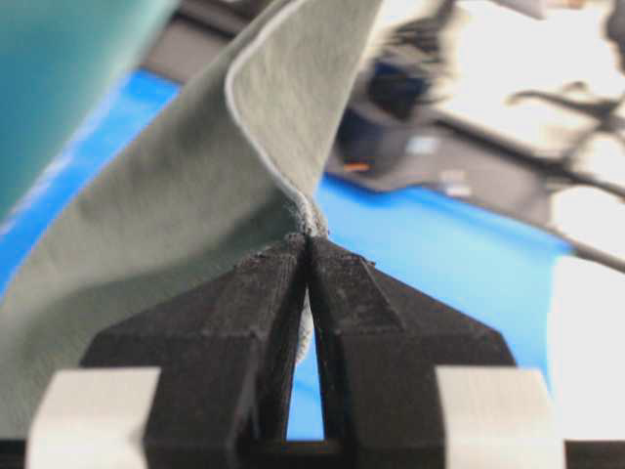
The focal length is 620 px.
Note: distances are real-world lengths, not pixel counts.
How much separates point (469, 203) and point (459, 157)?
0.323 feet

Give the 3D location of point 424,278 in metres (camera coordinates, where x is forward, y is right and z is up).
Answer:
(0.805, 0.159, -0.063)

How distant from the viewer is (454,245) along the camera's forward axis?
85.8 centimetres

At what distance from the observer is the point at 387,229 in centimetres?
84.0

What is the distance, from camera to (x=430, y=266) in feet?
2.696

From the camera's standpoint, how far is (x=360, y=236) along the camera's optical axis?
81.8 cm

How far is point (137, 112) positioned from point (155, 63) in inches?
4.57

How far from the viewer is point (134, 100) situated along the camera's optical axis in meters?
0.853

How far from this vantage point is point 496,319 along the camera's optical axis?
31.43 inches

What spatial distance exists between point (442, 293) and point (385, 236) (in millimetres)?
106

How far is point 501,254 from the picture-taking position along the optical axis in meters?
0.875

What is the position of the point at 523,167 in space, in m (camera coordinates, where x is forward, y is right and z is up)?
(1.023, 0.367, 0.104)

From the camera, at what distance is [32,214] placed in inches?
27.31

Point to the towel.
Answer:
(194,194)

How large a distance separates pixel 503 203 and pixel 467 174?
7.1 cm
